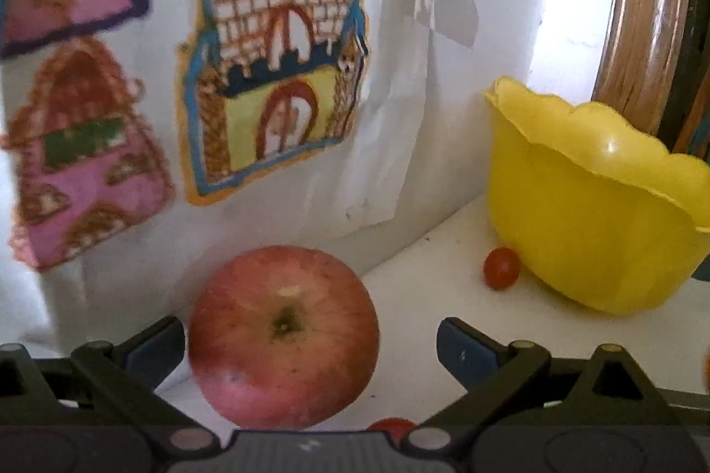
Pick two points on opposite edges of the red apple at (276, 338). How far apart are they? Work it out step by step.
True size ≈ 6.3 cm
Edge pixels: (188, 338), (379, 338)
Size in pixels = 379 - 188 = 191 px
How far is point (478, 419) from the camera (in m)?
0.06
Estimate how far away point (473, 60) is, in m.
0.23
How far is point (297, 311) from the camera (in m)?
0.12
